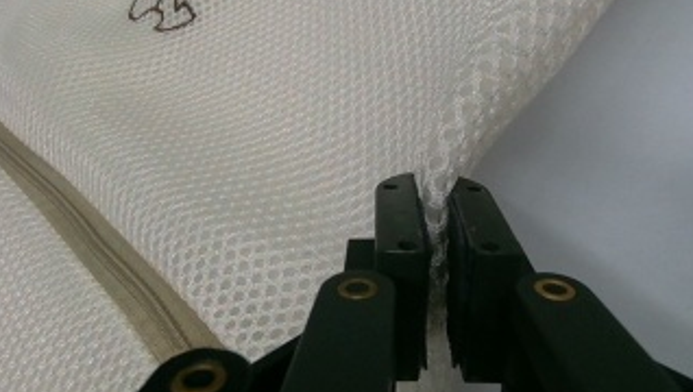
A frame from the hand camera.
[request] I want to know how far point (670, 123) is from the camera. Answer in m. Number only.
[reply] 0.119
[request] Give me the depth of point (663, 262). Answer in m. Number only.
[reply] 0.105
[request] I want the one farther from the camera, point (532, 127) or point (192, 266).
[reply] point (192, 266)
